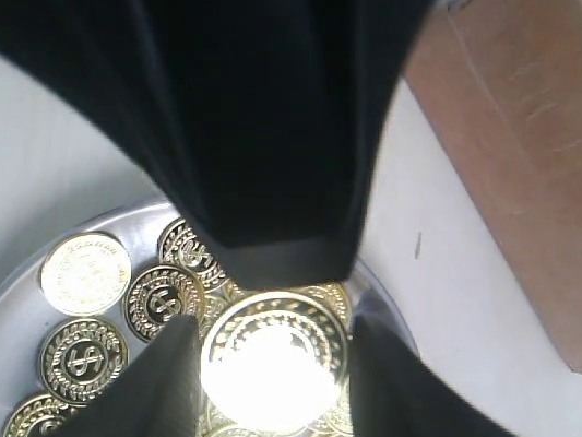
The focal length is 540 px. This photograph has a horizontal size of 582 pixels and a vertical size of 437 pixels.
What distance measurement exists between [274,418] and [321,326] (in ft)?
0.079

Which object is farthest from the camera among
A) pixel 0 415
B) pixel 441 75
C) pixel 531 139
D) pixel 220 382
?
pixel 441 75

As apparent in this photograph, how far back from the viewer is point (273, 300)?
0.382ft

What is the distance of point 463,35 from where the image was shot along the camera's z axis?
0.760 feet

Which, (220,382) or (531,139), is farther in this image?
(531,139)

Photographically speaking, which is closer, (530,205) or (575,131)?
(575,131)

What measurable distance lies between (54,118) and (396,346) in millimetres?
184

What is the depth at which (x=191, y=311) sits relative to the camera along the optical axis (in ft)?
0.748

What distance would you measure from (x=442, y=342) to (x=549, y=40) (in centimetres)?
14.4

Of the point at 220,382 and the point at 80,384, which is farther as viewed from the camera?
the point at 80,384

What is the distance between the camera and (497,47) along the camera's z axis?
0.723 ft

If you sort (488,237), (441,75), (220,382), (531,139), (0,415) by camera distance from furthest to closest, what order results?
(488,237), (441,75), (531,139), (0,415), (220,382)

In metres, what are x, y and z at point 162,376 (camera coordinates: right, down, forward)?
(-0.021, 0.026, 0.089)

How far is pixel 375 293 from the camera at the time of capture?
0.247 m

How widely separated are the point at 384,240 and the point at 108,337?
5.29 inches

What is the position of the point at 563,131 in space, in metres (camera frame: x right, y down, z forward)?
(0.106, -0.034, 0.215)

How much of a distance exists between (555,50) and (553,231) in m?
0.083

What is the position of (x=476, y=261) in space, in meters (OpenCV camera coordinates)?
(0.094, 0.022, 0.280)

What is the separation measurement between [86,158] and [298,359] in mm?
151

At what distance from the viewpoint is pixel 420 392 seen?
0.285 ft

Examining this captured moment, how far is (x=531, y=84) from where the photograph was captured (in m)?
0.216

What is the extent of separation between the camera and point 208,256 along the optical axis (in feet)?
0.759

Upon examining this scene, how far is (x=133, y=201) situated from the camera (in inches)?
9.10
